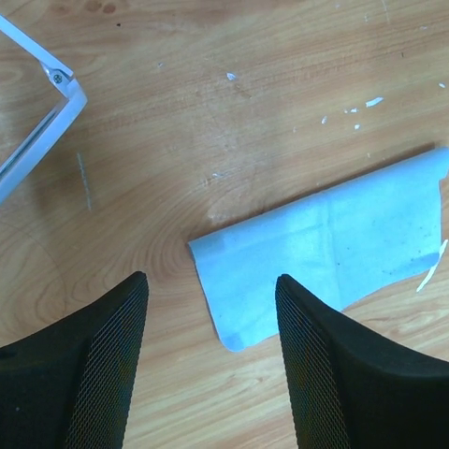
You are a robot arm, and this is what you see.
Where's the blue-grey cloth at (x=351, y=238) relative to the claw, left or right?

right

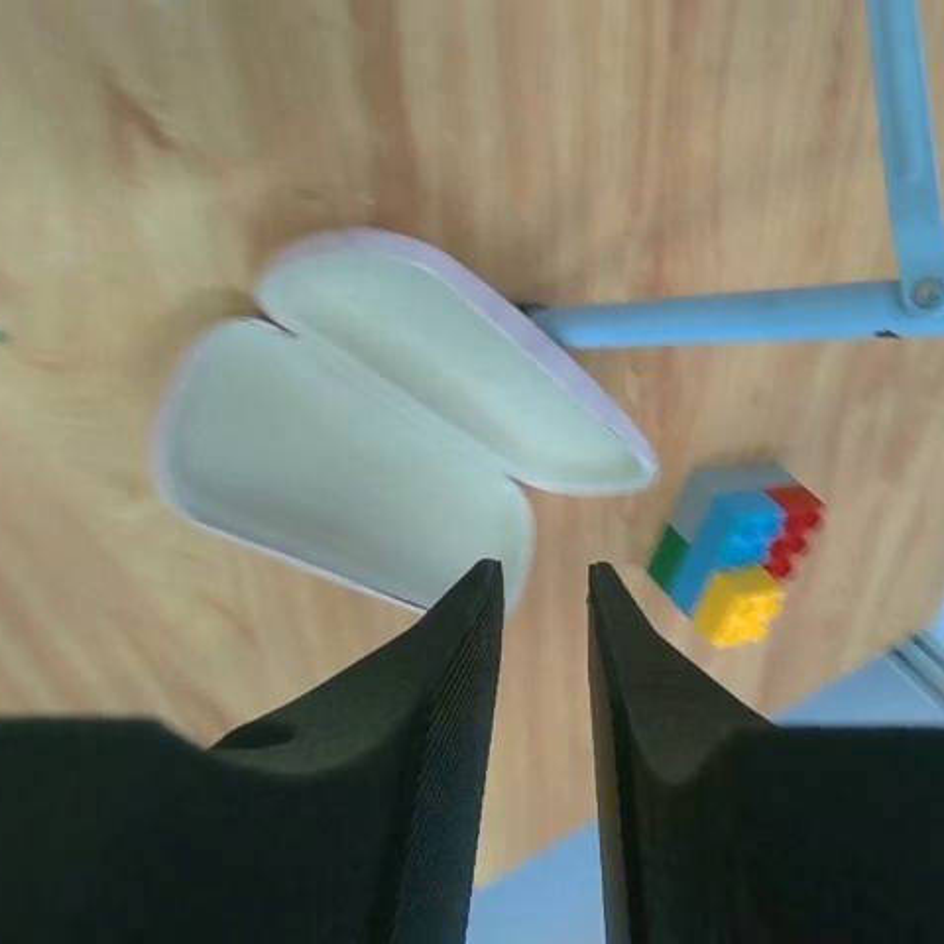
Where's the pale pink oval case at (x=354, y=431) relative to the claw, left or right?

left

